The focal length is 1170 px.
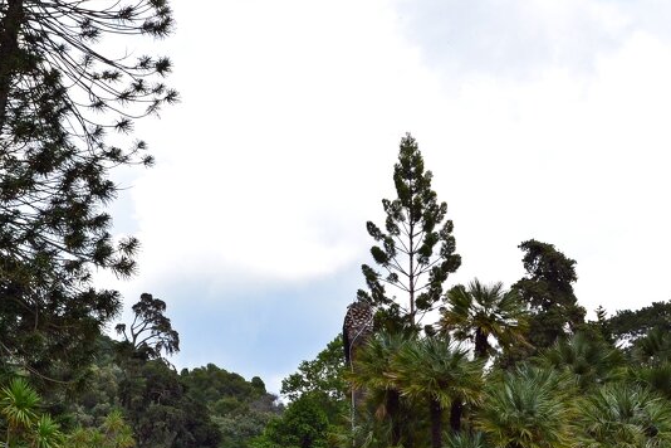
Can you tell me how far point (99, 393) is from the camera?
76.2 m

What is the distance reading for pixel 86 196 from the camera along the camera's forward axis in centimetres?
3070

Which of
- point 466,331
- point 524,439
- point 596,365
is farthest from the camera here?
point 596,365

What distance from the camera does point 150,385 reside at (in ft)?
254

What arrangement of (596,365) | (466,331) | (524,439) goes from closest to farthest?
(524,439) < (466,331) < (596,365)

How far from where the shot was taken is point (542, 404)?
22.5 meters

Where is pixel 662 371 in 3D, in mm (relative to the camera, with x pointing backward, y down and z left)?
(-28437, 3485, -7581)

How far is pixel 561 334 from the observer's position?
5471 centimetres

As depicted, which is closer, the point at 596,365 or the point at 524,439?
the point at 524,439

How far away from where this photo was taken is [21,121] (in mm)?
30112

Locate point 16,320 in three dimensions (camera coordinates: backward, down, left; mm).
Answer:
(-29870, 2476, 8290)

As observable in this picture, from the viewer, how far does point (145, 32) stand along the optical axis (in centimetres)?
3223

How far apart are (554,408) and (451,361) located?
2.47 m

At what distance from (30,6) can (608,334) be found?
41.3 meters

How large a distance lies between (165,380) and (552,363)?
4808cm

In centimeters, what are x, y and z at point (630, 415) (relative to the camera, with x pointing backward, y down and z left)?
(-2232, 356, -539)

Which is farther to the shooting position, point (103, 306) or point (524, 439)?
point (103, 306)

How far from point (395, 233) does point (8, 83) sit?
1412 cm

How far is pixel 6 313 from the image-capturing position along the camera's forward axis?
2959 centimetres

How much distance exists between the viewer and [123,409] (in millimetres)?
75130

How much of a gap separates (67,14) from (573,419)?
1720 centimetres

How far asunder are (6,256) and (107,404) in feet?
156
